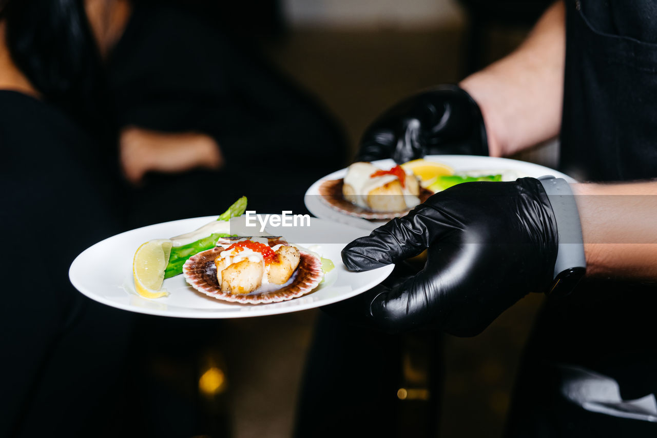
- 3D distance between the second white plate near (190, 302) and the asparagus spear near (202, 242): 76 millimetres
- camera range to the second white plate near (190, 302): 543 millimetres
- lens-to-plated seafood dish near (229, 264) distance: 568 millimetres
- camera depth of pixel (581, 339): 688 millimetres
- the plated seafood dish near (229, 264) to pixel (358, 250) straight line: 88 millimetres
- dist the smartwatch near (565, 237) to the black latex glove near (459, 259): 80 millimetres
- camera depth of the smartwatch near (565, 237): 563 millimetres
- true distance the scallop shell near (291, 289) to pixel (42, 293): 206 millimetres
